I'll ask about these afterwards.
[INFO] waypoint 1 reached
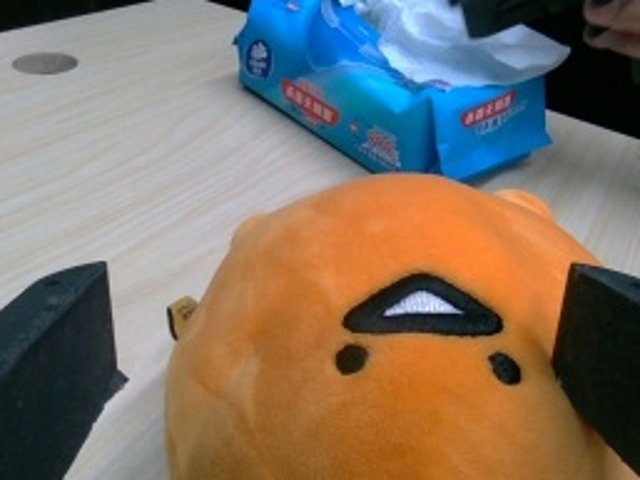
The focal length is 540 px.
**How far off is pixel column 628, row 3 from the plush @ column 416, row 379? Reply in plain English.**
Roughly 303 mm in a straight line.

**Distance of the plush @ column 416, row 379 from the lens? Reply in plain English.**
It's 85 mm away.

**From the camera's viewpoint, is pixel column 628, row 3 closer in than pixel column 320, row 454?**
no

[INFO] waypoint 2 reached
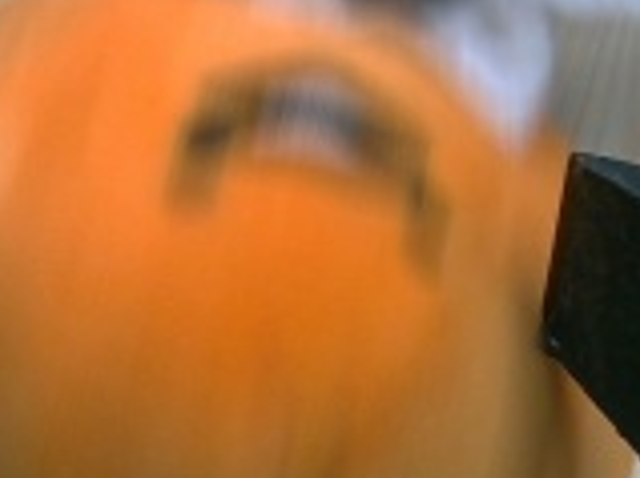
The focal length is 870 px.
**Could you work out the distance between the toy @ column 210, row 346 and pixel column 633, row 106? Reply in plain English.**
The distance is about 197 mm.

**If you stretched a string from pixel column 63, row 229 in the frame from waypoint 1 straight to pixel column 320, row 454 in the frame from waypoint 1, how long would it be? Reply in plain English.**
The distance is about 225 mm.

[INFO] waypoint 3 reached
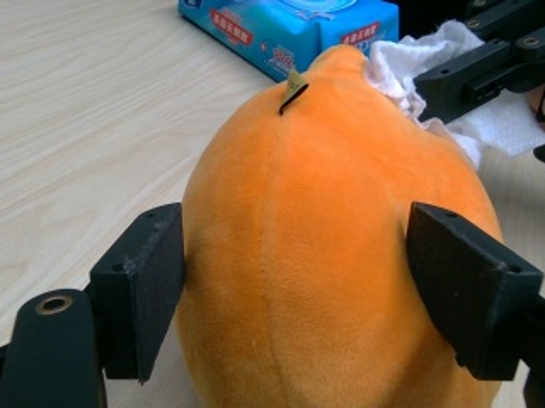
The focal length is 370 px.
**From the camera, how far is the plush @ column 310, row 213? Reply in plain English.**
About 85 mm from the camera.

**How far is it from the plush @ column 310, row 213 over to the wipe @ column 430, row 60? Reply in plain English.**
Around 100 mm.

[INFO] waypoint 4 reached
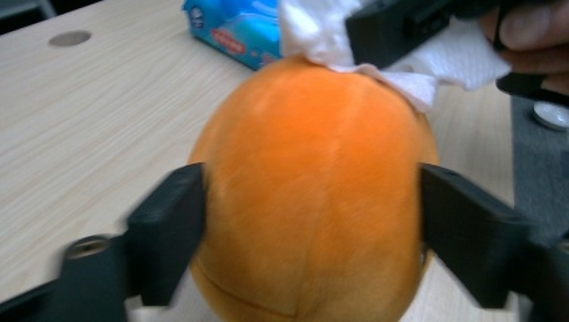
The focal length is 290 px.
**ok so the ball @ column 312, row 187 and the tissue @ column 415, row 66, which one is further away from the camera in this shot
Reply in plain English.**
The tissue.

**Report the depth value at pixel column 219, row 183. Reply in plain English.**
85 mm.

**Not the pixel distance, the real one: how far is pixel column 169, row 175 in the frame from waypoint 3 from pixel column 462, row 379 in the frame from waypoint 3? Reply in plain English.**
Approximately 180 mm.

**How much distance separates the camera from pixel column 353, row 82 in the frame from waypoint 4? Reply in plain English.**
Close to 100 mm.

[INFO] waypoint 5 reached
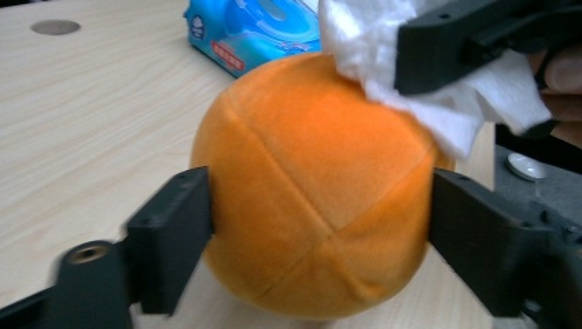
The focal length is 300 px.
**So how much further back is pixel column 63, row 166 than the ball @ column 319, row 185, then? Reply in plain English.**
Depth difference is 134 mm.

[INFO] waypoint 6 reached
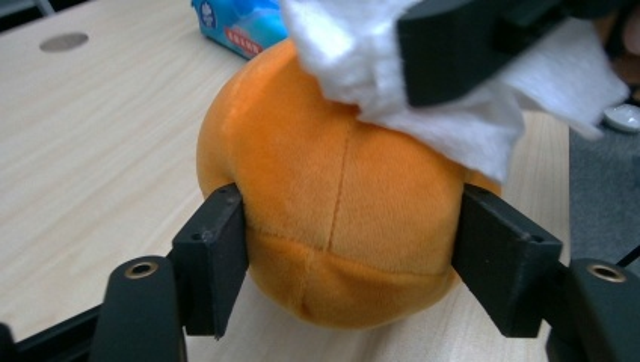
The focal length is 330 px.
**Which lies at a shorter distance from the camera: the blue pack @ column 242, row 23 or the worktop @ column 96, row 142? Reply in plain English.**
the worktop

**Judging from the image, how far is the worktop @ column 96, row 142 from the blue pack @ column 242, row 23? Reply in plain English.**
~161 mm

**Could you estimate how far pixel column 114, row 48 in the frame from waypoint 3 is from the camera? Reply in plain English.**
I'd estimate 312 mm.

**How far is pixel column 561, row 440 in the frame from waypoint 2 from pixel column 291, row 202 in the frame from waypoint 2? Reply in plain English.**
About 38 mm.

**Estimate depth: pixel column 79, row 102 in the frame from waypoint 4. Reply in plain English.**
That's 281 mm.

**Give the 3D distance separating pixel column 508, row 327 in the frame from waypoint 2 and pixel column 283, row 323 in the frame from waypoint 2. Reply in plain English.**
I get 23 mm.

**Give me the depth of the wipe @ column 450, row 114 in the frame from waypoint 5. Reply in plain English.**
Somewhere near 97 mm.

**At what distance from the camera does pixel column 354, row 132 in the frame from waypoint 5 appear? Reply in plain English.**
Roughly 78 mm.

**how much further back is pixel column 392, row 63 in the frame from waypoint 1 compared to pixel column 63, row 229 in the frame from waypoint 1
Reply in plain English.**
Pixel column 392, row 63 in the frame from waypoint 1 is farther by 74 mm.

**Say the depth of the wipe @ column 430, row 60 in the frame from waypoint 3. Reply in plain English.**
Maybe 146 mm.

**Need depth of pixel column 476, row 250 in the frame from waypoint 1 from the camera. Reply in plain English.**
Pixel column 476, row 250 in the frame from waypoint 1 sits about 104 mm away.

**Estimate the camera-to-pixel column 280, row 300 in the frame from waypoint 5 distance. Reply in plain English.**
Roughly 85 mm.

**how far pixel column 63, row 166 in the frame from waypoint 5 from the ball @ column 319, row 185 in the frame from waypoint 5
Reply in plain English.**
About 215 mm apart.

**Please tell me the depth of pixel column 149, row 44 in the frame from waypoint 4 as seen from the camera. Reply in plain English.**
364 mm.

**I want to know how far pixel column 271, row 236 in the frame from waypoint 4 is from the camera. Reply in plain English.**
Maybe 77 mm.

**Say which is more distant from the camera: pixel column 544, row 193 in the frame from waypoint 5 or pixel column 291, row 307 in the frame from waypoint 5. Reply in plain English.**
Farther: pixel column 544, row 193 in the frame from waypoint 5

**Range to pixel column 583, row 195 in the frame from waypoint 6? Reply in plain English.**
About 1001 mm.

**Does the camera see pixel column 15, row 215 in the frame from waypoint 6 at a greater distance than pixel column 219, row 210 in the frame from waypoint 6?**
yes

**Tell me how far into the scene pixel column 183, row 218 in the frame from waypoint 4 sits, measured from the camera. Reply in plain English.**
Estimated at 71 mm.

